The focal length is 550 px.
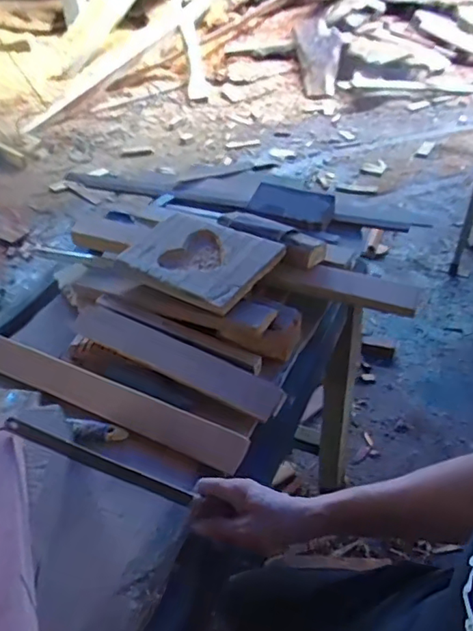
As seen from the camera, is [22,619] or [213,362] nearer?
[22,619]

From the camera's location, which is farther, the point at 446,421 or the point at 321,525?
the point at 446,421

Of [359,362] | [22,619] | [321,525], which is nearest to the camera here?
[22,619]

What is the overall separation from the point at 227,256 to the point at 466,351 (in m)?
1.170

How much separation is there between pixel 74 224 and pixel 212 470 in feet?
7.003

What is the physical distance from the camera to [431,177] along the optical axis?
8.666 ft

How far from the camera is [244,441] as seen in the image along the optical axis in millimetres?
632

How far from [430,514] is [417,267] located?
1700 mm

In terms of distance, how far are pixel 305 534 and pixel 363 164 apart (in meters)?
2.552

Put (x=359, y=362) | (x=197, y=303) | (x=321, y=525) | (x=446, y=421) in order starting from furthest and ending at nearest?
(x=359, y=362)
(x=446, y=421)
(x=197, y=303)
(x=321, y=525)

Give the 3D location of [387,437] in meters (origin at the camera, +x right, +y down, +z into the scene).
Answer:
(0.411, 0.332, 1.472)

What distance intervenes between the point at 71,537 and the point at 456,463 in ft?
1.289

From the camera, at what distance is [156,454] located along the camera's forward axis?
65.4 cm

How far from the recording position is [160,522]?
1.917ft

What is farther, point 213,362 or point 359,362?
point 359,362

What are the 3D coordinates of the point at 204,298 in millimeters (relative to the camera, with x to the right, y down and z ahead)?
(-45, -23, 757)

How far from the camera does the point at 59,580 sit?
52.3 centimetres

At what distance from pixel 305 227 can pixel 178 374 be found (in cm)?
40.8

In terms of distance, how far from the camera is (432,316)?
1855 mm

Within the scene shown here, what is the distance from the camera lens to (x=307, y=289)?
81.1 centimetres

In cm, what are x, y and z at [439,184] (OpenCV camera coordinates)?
(94.8, -61.2, 258.2)

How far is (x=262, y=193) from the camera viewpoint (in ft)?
3.361

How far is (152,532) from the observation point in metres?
0.577
